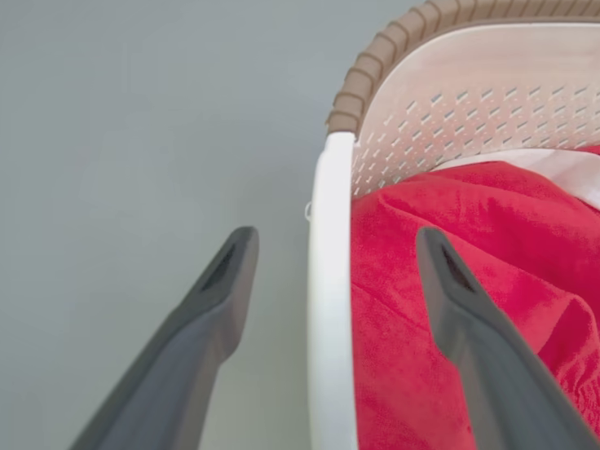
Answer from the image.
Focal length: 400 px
**Question:** Of the two, the surface at (567, 37) and the surface at (173, 29), which is closest to the camera?
**Answer:** The surface at (567, 37)

**Question:** Depth-wise, which is further back, the surface at (582, 270) or the surface at (280, 9)?
**Answer:** The surface at (280, 9)

**Question:** Please give distance of the surface at (280, 9) from the surface at (524, 213).
**Answer:** 207 millimeters

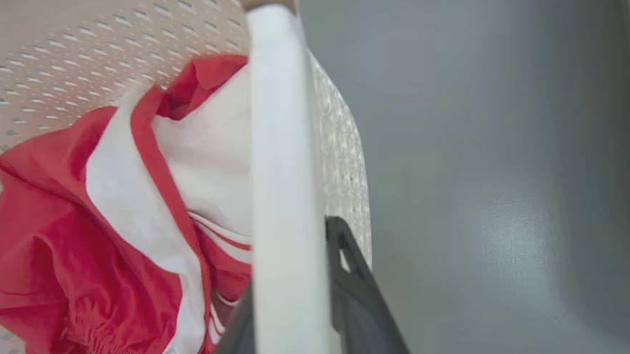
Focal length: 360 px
**Question:** Please give distance of the surface at (454, 152) from the surface at (511, 158).
**Answer:** 29 millimeters

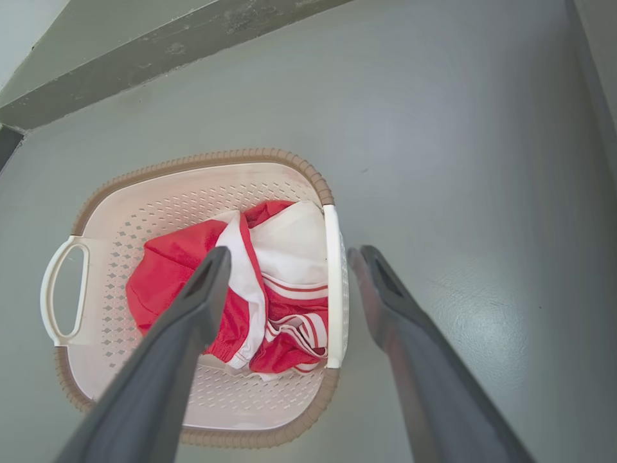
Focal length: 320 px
**Question:** Please give distance of the surface at (14, 375) from the surface at (4, 308).
**Answer:** 129 millimeters

